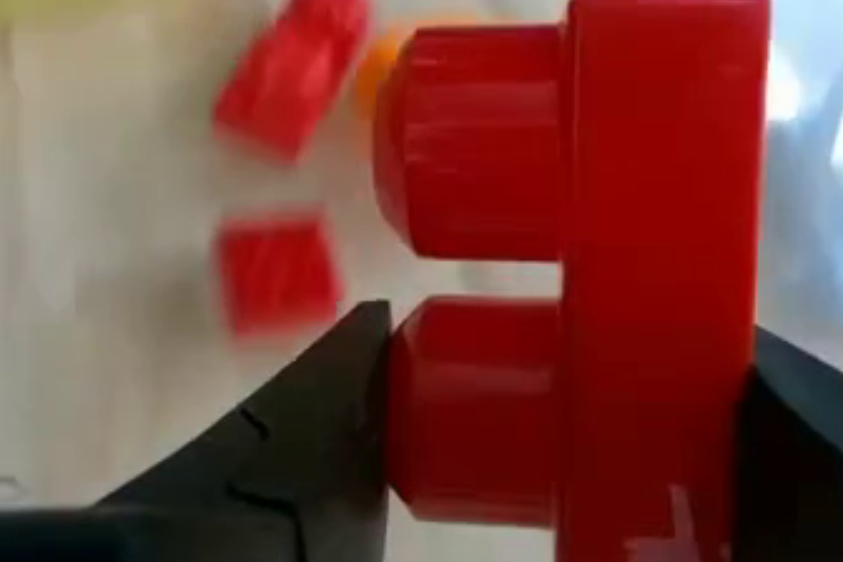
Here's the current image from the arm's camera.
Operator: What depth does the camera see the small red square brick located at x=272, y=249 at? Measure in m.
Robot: Close to 0.240m.
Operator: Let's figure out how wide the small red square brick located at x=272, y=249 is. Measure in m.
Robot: Just about 0.032m.
